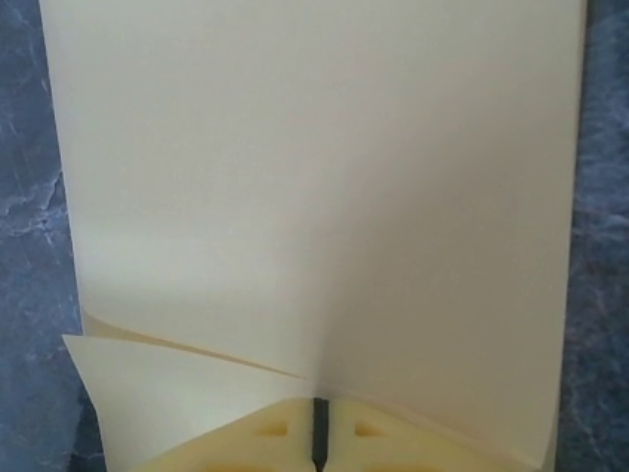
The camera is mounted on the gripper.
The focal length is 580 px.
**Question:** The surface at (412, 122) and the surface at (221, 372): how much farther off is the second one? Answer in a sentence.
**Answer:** In this image, the surface at (221, 372) is behind the surface at (412, 122) by roughly 3.3 cm.

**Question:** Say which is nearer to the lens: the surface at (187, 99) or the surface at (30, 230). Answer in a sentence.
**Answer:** Of the surface at (187, 99) and the surface at (30, 230), the camera is closer to the surface at (187, 99).

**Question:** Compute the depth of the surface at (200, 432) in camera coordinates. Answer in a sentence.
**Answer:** The surface at (200, 432) has a depth from the camera of 11.5 cm.

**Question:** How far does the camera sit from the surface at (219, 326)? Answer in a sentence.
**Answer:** The surface at (219, 326) appears at a camera distance of 10.4 cm.

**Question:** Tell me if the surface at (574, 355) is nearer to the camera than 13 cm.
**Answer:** Yep.

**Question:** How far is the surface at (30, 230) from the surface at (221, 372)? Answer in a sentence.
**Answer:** The distance of the surface at (30, 230) from the surface at (221, 372) is about 6.0 cm.

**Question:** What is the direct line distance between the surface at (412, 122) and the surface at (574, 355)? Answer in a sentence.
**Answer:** The real-world distance between the surface at (412, 122) and the surface at (574, 355) is approximately 3.5 cm.

